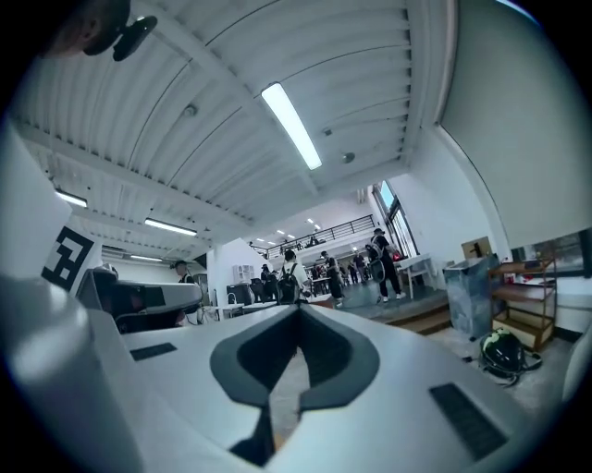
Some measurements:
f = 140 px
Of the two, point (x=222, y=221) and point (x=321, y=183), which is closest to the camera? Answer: point (x=321, y=183)
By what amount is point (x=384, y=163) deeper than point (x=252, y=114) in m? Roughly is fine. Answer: 1.1 metres
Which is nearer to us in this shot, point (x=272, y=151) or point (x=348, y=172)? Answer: point (x=272, y=151)
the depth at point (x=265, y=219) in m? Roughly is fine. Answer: 3.2 metres
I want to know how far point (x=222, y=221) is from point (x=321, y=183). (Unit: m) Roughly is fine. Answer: 2.4 metres
